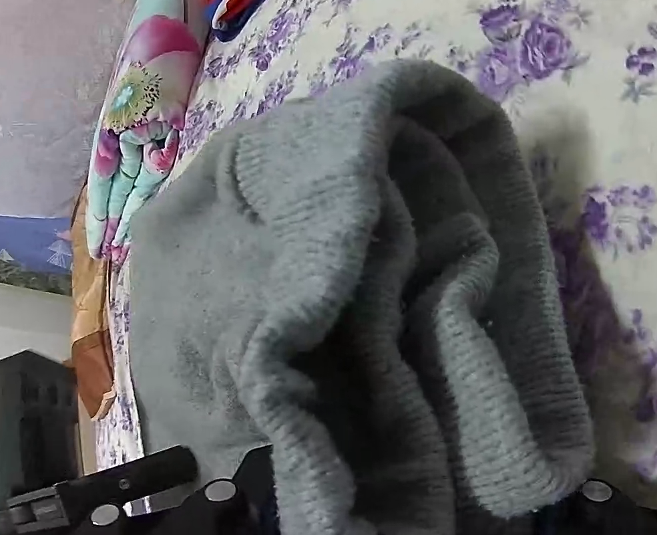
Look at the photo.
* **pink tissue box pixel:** No pink tissue box in this image
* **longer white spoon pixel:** Not in this picture
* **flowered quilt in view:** Yes
